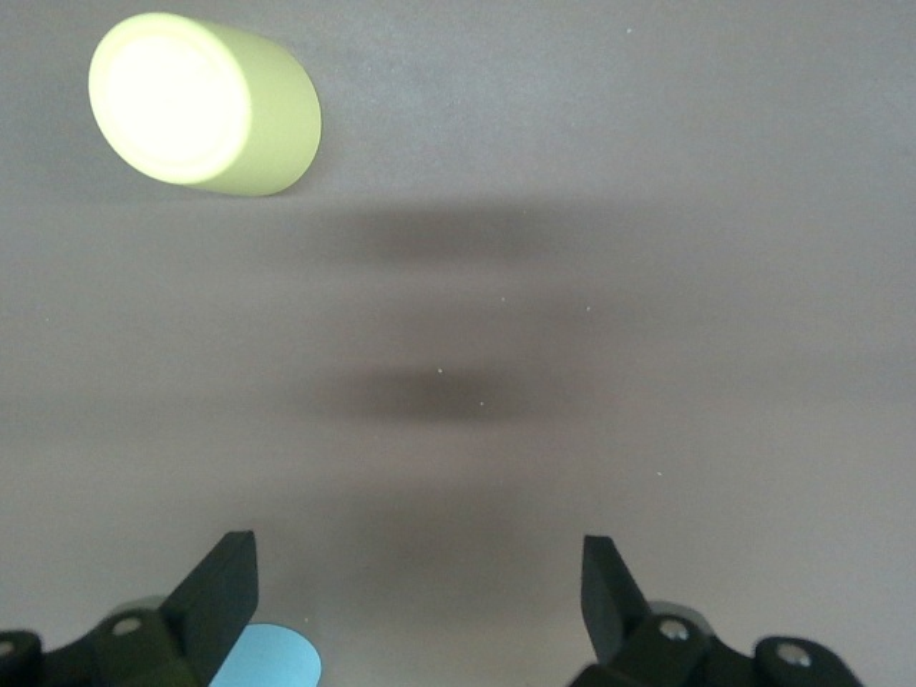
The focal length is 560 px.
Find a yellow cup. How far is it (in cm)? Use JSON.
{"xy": [201, 105], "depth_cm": 19.5}
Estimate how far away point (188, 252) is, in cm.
29.3
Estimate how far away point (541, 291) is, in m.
0.307
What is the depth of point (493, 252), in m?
0.299
